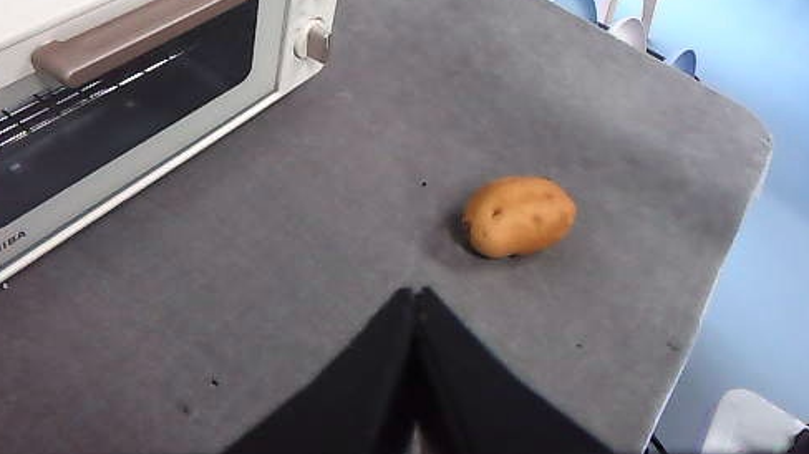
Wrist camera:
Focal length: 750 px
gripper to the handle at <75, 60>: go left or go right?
Left.
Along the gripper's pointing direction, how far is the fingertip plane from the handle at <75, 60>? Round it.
Approximately 28 cm.
